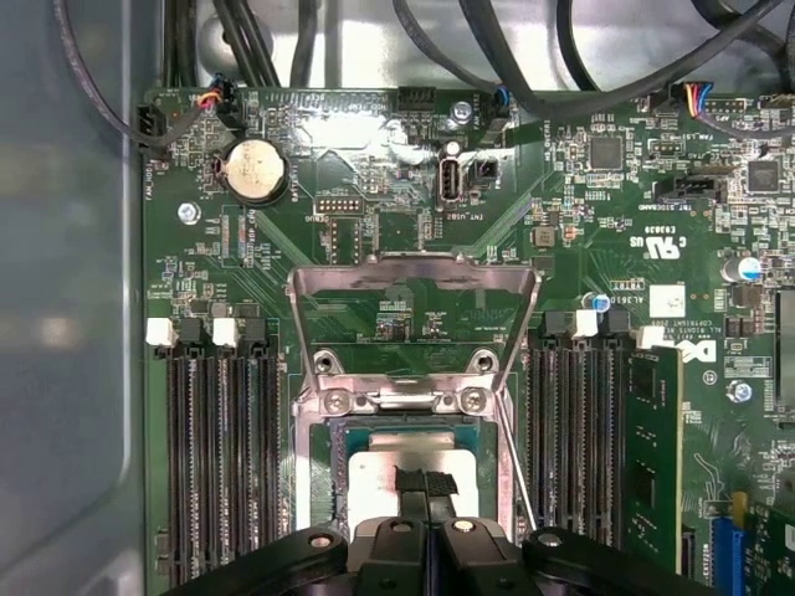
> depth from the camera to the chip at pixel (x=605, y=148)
About 17.7 cm.
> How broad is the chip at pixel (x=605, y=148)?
About 1.1 cm.
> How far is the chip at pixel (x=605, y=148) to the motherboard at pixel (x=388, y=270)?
About 9.0 cm.
